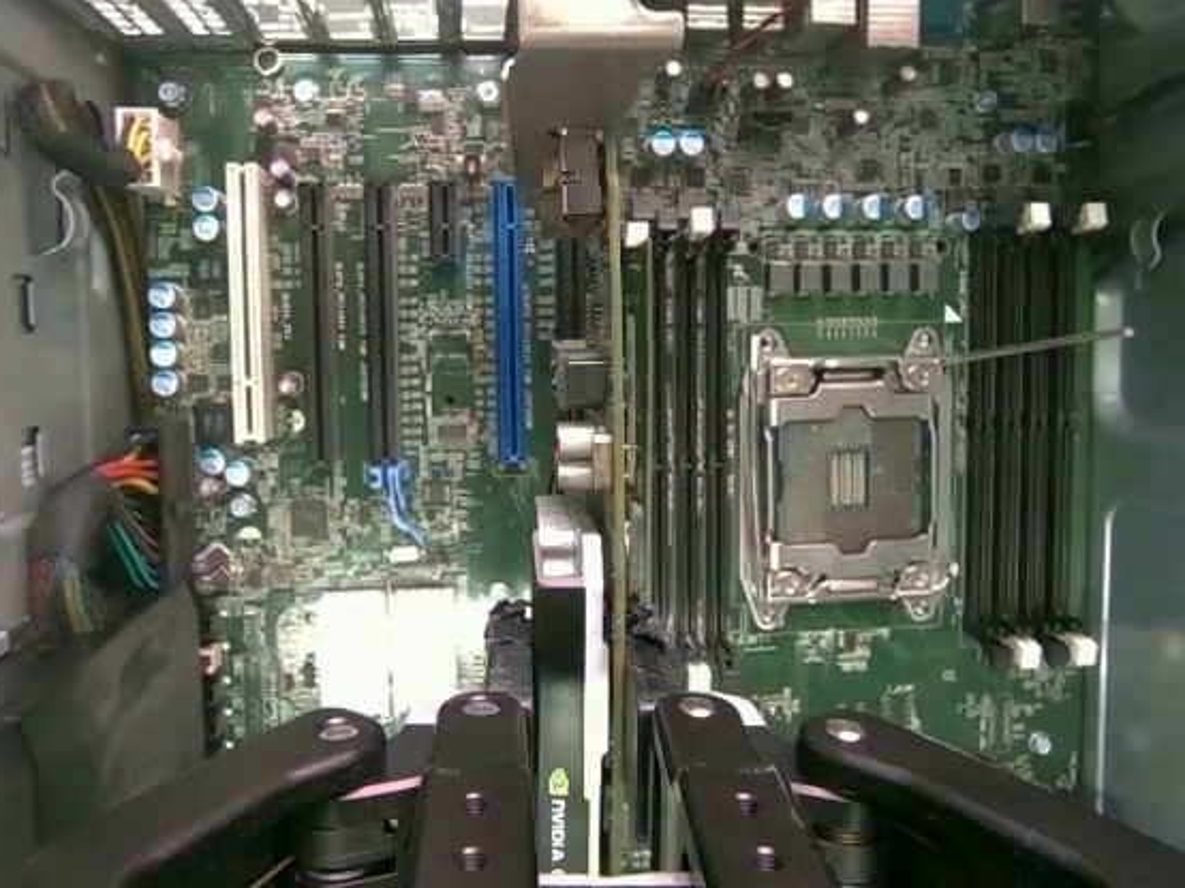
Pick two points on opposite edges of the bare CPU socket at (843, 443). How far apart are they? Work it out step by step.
Real size: about 8.3 cm
Edges: (842, 357), (846, 599)
Size in the image = sqrt((846 - 842)^2 + (599 - 357)^2) = 242 px
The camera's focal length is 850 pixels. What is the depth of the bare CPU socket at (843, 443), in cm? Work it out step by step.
Distance = focal length * real size / size in the image = 850 * 8.3 / 242 = 29.2 cm
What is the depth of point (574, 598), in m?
0.134
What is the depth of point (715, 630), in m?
0.287
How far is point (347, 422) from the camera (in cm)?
27.5
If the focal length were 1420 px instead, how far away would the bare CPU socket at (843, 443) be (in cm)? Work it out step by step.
Distance = focal length * real size / size in the image = 1420 * 8.3 / 242 = 48.7 cm
